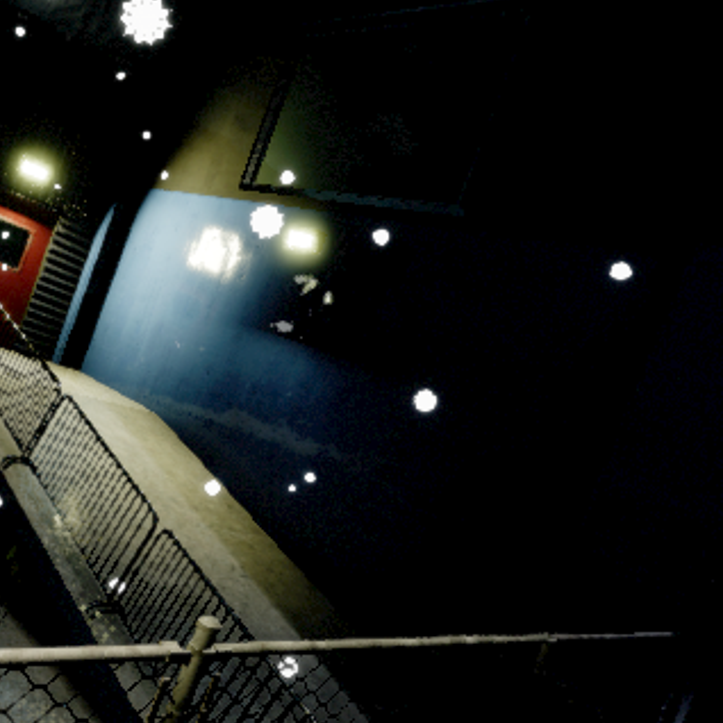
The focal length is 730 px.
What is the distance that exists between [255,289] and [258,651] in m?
8.40

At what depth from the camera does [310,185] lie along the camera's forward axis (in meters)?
10.3

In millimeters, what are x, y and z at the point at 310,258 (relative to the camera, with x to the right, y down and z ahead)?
(-775, -1393, 9834)

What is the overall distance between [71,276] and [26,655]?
11583mm

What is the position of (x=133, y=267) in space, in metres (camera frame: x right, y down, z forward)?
(-4.06, -1.66, 12.20)

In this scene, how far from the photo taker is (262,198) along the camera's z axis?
35.0 feet

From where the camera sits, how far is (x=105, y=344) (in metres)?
12.1

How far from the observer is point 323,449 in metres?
8.94

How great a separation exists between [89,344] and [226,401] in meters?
3.89

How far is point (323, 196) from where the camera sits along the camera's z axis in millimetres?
9961

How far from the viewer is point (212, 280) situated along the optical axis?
1088 cm

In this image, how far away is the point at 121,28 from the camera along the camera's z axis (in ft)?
45.4

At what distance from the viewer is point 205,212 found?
37.3ft

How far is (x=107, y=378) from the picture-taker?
11.9 m

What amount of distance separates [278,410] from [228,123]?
5042 millimetres

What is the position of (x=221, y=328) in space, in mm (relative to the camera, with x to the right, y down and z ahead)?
(-2128, -493, 10512)
